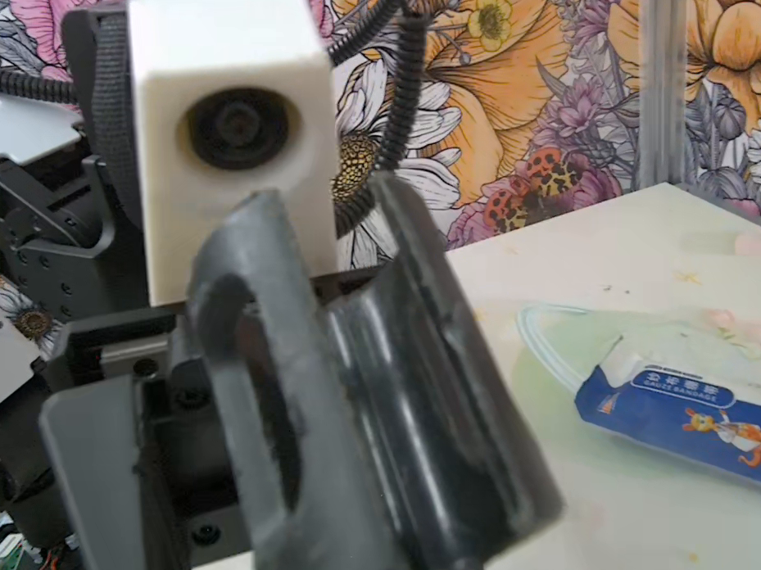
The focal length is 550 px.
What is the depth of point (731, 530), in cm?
34.4
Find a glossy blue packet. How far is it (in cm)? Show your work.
Position in the image: (656, 404)
Edges: (686, 456), (710, 383)
Size in pixels = √((710 - 686)² + (456 - 383)²) = 77 px
Physical size ≈ 5.4 cm
Distance from the camera = focal length × physical size / size in pixels = 550 × 5.4 / 77 = 38.6 cm
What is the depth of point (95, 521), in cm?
10.4
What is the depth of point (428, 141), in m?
0.72
